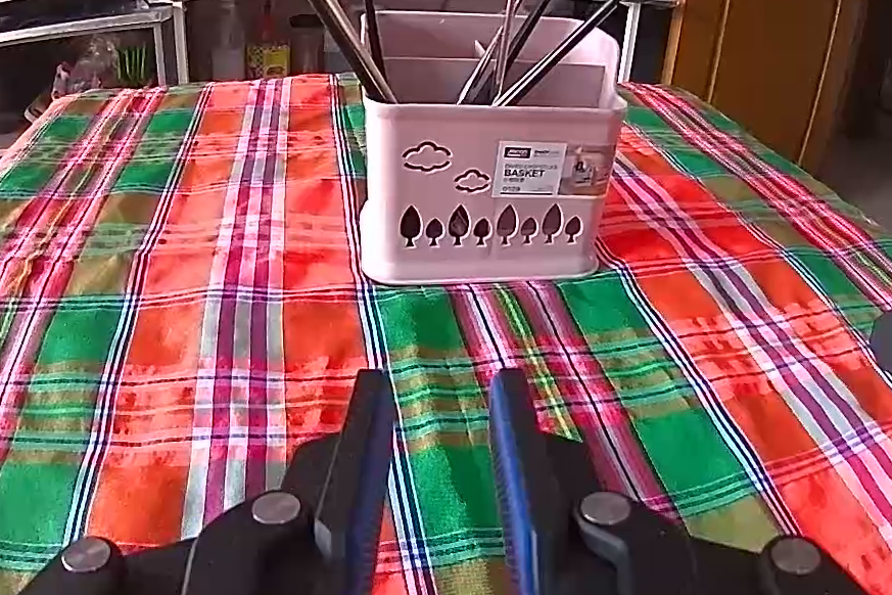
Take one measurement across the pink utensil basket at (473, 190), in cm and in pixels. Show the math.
Actual size ~ 14.1 cm
Edges: (366, 146), (615, 153)
Apparent size = sqrt((615 - 366)**2 + (153 - 146)**2) = 249 px
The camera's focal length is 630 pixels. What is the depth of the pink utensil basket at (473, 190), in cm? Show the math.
Depth = focal length * actual size / apparent size = 630 * 14.1 / 249 = 35.7 cm
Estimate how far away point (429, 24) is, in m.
0.391
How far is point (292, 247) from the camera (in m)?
0.387
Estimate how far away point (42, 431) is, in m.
0.242
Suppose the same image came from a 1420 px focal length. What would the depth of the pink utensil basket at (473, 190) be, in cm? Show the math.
Depth = focal length * actual size / apparent size = 1420 * 14.1 / 249 = 80.4 cm
